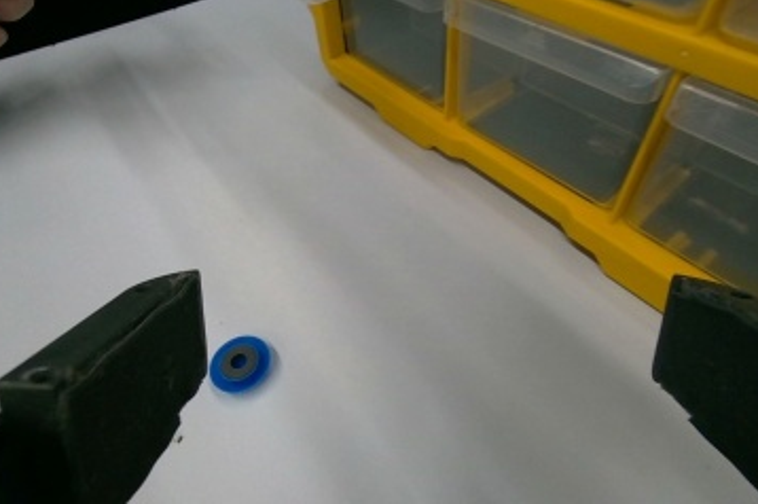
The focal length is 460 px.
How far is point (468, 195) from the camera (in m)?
0.288
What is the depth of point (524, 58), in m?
0.231
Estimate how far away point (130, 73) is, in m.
0.416
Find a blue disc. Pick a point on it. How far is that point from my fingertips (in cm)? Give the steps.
Where the fingertips would meet: pixel (419, 276), depth ≈ 11.2 cm
Blue disc: pixel (242, 361), depth ≈ 22.3 cm
Ahead = object depth - fingertip depth = 22.3 - 11.2 = 11.1 cm
Right of the fingertips ≈ -7.7 cm
Down from the fingertips ≈ 4.8 cm
Total distance = √(ahead² + right² + down²) = √(11.1² + (-7.7)² + 4.8²) = 14.3 cm
